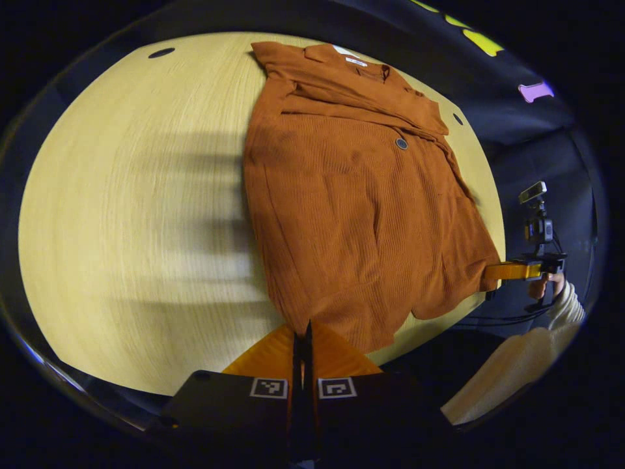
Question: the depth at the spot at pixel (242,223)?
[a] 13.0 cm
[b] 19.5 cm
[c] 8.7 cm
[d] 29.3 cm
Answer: b

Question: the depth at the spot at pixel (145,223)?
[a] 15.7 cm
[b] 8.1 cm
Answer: a

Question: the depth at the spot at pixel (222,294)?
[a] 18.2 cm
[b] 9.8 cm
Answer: a

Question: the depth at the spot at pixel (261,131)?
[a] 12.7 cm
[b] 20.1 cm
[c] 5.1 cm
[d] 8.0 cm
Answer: b

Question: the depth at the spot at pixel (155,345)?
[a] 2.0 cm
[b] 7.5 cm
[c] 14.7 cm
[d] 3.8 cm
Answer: c

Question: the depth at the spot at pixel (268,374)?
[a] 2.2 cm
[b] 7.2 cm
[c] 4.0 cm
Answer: b

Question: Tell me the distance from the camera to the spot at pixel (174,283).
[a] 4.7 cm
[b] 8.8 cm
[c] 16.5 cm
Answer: c

